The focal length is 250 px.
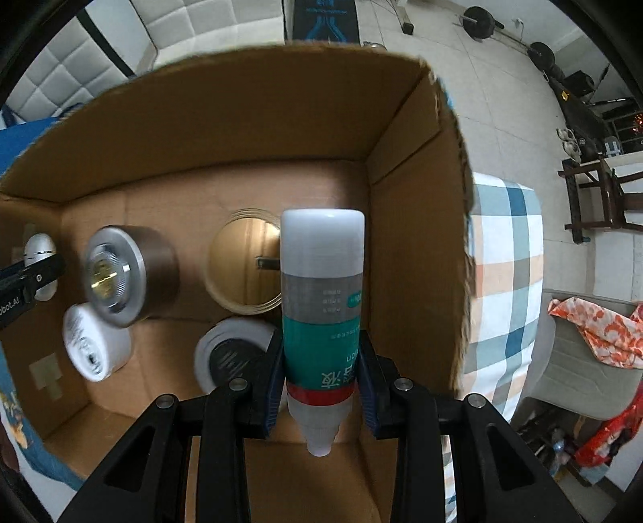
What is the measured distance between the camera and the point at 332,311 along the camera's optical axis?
89mm

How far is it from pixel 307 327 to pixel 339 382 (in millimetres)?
29

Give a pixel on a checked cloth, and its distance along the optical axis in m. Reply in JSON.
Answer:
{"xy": [506, 282], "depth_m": 0.202}

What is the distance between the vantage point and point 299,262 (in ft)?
0.286

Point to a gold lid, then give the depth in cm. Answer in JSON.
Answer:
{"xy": [241, 262], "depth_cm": 15.0}

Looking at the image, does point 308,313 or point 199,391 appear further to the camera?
point 199,391

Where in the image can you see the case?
(38, 250)

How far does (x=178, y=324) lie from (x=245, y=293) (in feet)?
0.273

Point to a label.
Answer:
(93, 346)

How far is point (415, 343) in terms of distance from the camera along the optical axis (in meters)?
0.114

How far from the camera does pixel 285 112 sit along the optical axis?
10.3 centimetres

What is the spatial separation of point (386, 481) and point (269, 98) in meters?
0.235

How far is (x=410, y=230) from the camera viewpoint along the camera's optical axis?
0.380 ft

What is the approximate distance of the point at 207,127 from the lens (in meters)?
0.108

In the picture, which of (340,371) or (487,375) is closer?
(340,371)

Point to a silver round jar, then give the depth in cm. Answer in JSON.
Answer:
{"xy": [121, 274], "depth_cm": 12.2}

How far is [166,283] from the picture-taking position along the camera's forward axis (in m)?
0.160

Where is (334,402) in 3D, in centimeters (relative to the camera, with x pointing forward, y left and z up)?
(9.8, -0.7, -5.6)

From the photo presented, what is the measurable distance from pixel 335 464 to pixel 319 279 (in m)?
0.186

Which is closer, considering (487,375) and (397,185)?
(397,185)

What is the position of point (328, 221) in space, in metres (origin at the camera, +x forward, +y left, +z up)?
(0.082, -0.003, 0.018)

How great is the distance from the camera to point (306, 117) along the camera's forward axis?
0.359 feet
